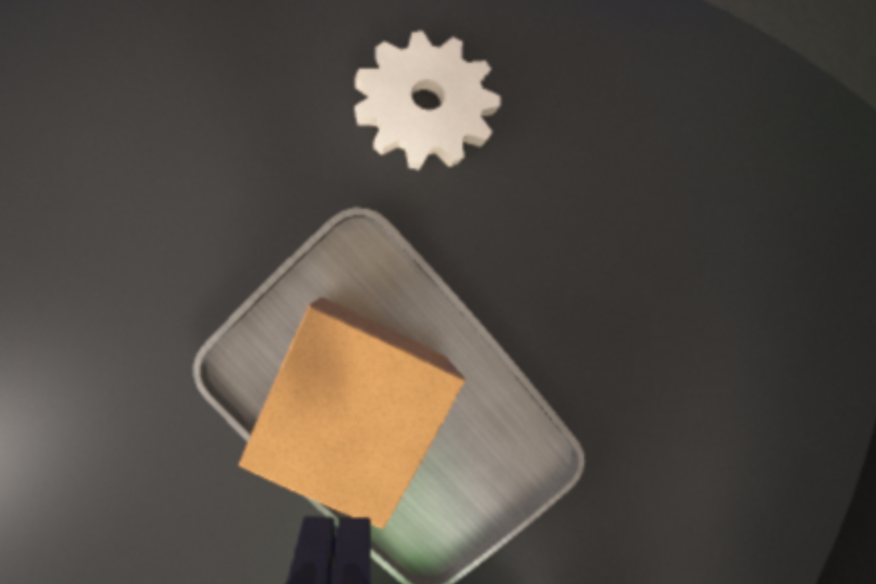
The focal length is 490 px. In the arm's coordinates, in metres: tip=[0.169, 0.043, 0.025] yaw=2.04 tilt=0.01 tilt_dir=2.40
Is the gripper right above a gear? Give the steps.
Gear: at (436, 80)
Spot straight below the gripper: (341, 493)
Gap right in the picture: about 0.036 m
Gap up in the picture: about 0.155 m
Picture right, in the arm's axes = (cos(yaw), sin(yaw)) = (cos(2.04), sin(2.04)) = (-0.452, 0.892)
Picture up, in the arm's axes = (-sin(yaw), cos(yaw)) = (-0.892, -0.452)
Move = gap right * picture right + gap up * picture up = 0.036 * (-0.452, 0.892) + 0.155 * (-0.892, -0.452) = (-0.155, -0.038) m
Goal = tip + move = (0.169, 0.043) + (-0.155, -0.038) = (0.014, 0.005) m
Length of the move = sqrt((-0.155)^2 + (-0.038)^2) = 0.160 m
Lined up (within 0.02 m)? 0.160 >= 0.02, so no
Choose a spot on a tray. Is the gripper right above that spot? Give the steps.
Tray: at (477, 445)
Spot straight below the gripper: (341, 493)
Gap right in the picture: about 0.058 m
Gap up in the picture: about 0.001 m
Picture right, in the arm's axes = (cos(yaw), sin(yaw)) = (cos(2.04), sin(2.04)) = (-0.452, 0.892)
Picture up, in the arm's axes = (-sin(yaw), cos(yaw)) = (-0.892, -0.452)
Move = gap right * picture right + gap up * picture up = 0.058 * (-0.452, 0.892) + 0.001 * (-0.892, -0.452) = (-0.027, 0.051) m
Goal = tip + move = (0.169, 0.043) + (-0.027, 0.051) = (0.142, 0.094) m
Length of the move = sqrt((-0.027)^2 + 0.051^2) = 0.058 m
Lined up (within 0.02 m)? 0.058 >= 0.02, so no
